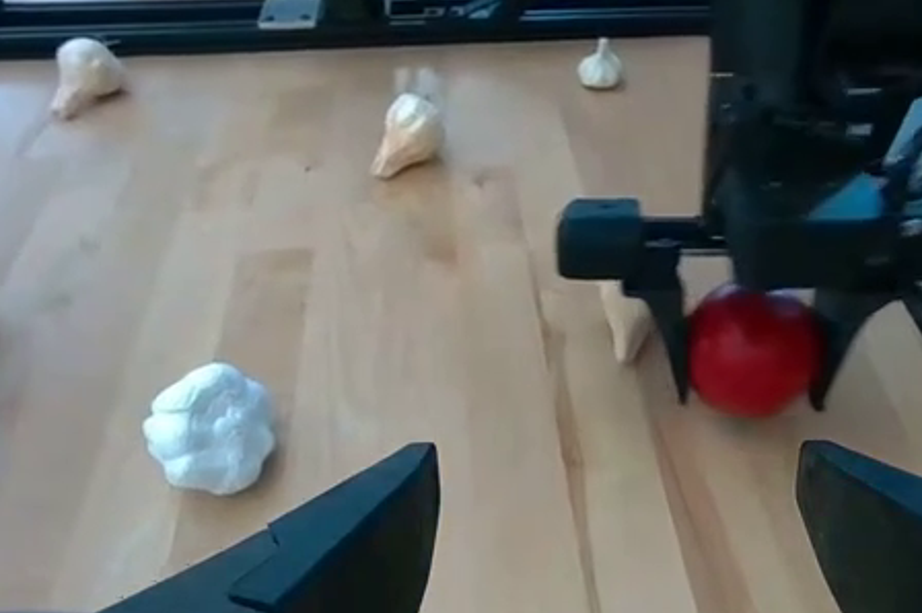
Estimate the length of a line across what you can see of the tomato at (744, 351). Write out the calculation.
Real span ≈ 6.7 cm
Edges: (688, 351), (824, 351)
Apparent span = 824 − 688 = 136 px
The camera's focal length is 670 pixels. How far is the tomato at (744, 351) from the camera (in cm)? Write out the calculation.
Depth = focal length × real span / apparent span = 670 × 6.7 / 136 = 33.0 cm
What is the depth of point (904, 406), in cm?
37.0
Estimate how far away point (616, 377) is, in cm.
37.7
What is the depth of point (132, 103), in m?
0.547
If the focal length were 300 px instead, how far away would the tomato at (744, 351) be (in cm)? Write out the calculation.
Depth = focal length × real span / apparent span = 300 × 6.7 / 136 = 14.8 cm
